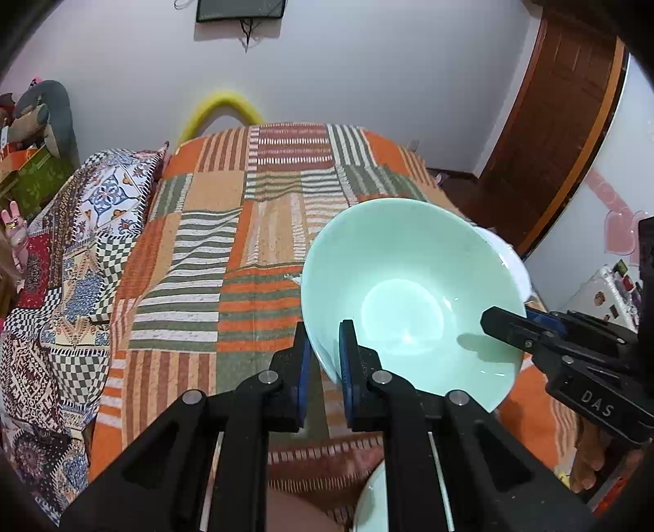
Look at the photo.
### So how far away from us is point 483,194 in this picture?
~75.7 in

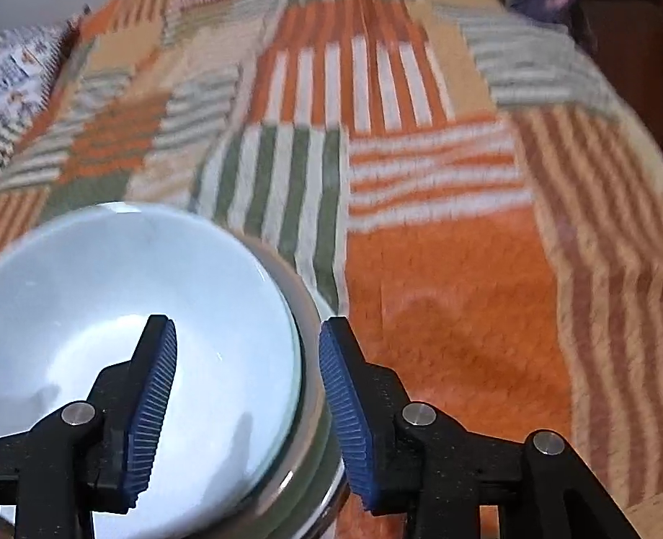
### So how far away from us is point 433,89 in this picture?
~13.2 in

